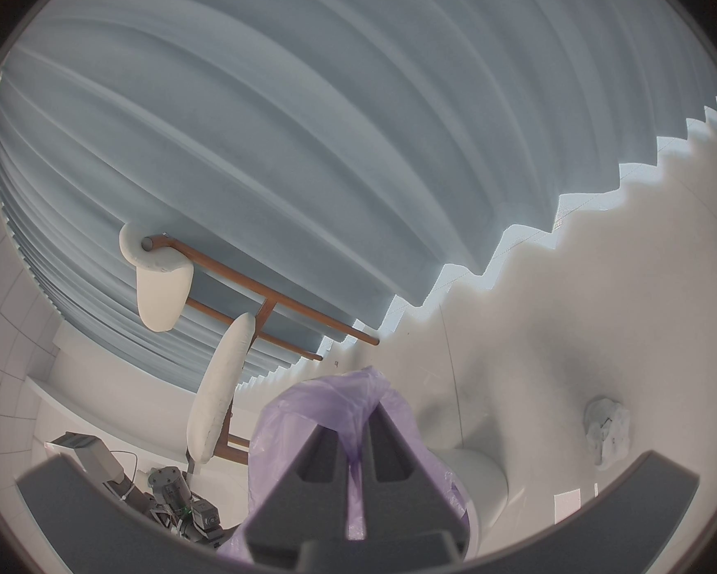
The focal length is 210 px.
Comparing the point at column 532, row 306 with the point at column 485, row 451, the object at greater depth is the point at column 532, row 306.
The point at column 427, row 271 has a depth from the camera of 61 centimeters.
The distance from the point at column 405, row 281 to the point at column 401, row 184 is 26 centimeters.
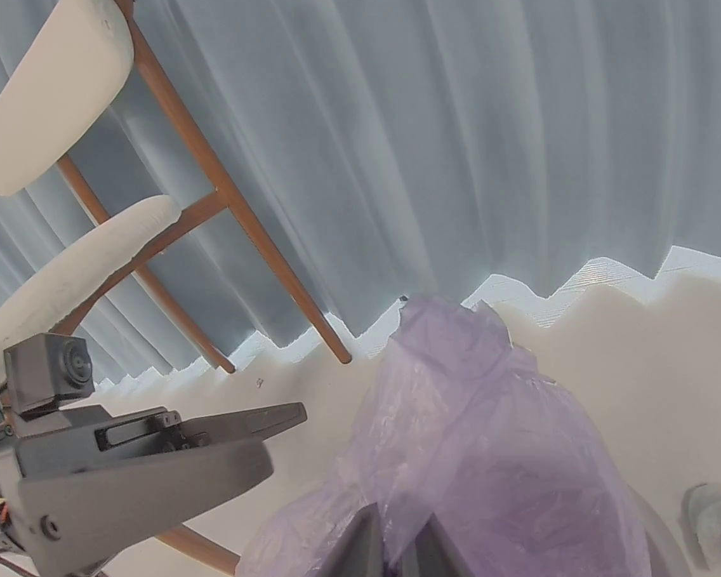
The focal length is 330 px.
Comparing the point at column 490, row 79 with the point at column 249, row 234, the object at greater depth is the point at column 249, row 234.
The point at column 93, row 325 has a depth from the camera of 84 centimeters.
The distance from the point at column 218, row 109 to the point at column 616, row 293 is 76 centimeters.
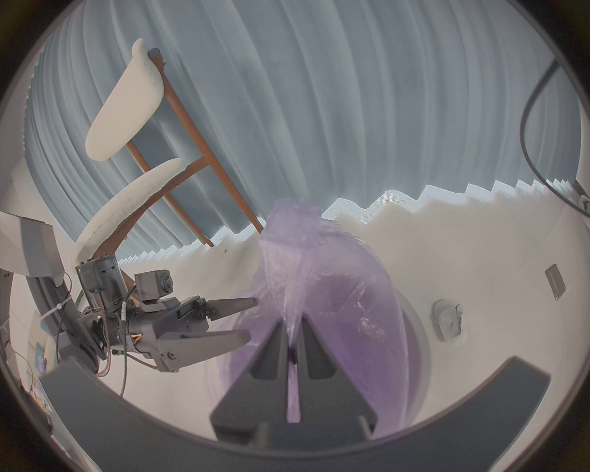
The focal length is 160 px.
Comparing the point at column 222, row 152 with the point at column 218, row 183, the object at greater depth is the point at column 218, row 183.
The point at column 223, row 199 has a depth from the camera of 63 centimeters.
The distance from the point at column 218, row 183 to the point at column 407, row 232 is 72 centimeters.
